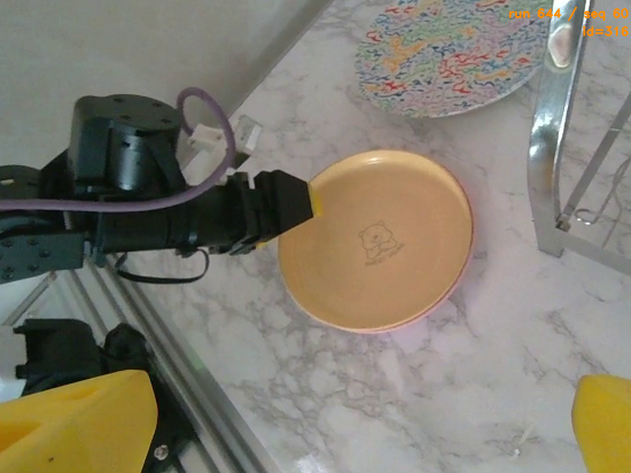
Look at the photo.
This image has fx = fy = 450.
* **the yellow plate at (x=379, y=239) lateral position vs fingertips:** 1.4 centimeters to the right
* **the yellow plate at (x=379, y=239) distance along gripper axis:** 35.2 centimeters
